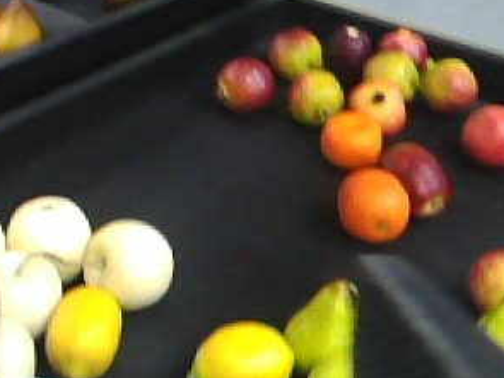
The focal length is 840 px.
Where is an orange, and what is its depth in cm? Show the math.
Pixel: (373, 199)
Opposite edges: (373, 166), (373, 242)
Size in pixels = 242 − 166 = 76 px
True size ≈ 8.1 cm
Distance from the camera = focal length × true size / size in pixels = 840 × 8.1 / 76 = 89.5 cm
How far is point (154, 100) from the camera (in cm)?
116.9
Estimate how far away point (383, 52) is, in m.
1.22
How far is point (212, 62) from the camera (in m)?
1.26
